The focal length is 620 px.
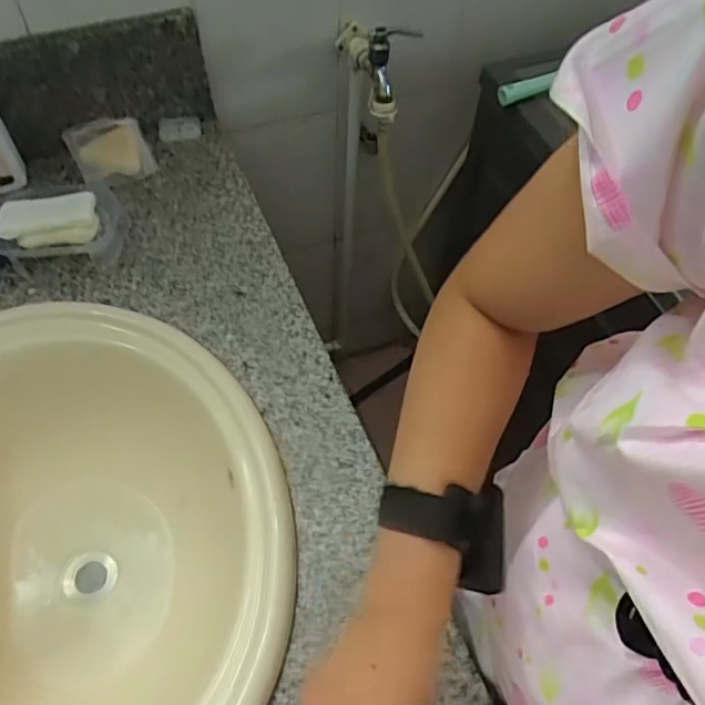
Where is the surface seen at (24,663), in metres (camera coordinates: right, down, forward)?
(-0.303, 0.287, 0.572)

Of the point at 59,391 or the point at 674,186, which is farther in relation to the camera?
the point at 59,391

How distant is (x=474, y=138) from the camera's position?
3.111ft

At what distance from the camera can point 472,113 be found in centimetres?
105.8

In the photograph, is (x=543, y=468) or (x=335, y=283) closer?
(x=543, y=468)

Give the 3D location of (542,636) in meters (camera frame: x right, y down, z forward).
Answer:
(0.118, 0.177, 0.385)

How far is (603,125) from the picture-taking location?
25.0 centimetres

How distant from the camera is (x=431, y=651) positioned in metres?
0.356

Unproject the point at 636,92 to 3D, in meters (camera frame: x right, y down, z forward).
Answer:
(0.112, -0.102, 0.243)

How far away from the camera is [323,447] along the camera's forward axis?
626 mm

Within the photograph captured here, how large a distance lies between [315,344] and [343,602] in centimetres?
26.9

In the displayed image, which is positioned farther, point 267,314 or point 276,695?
point 267,314

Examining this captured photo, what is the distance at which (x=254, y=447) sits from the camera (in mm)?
616

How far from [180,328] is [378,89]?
43.1 cm

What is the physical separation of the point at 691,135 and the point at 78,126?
77.2 cm

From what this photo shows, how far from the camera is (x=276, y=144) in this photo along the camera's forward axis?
98.1cm

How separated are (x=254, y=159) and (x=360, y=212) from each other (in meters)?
0.231

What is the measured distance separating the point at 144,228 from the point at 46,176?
0.596ft

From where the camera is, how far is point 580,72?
0.262 metres

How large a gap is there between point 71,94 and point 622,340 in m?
0.699

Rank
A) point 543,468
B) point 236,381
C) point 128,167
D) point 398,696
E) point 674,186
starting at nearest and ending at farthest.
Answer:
point 674,186 → point 398,696 → point 543,468 → point 236,381 → point 128,167

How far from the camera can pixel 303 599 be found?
54.7cm

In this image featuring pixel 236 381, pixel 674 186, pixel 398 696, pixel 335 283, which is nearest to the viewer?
pixel 674 186
